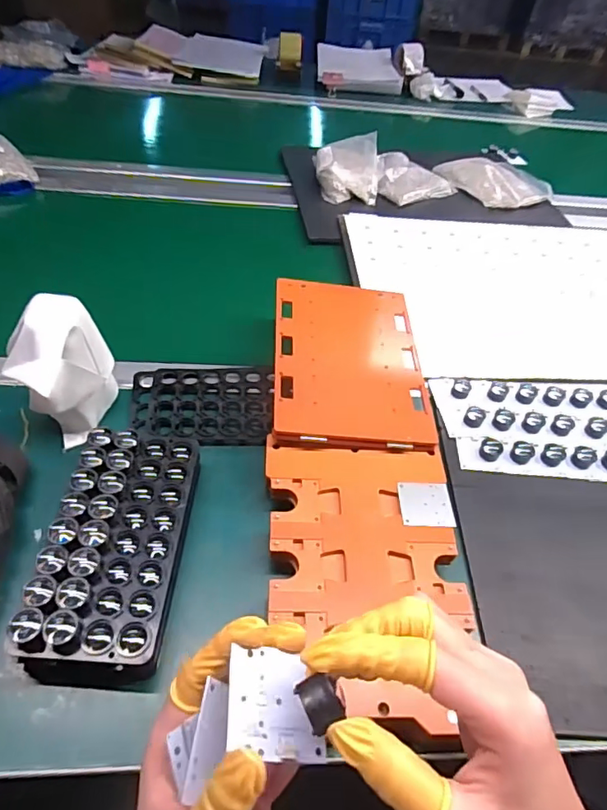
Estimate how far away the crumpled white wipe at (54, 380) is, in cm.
48.5
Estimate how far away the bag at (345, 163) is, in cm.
92.4
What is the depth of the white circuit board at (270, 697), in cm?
22.4
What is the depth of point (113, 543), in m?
0.391
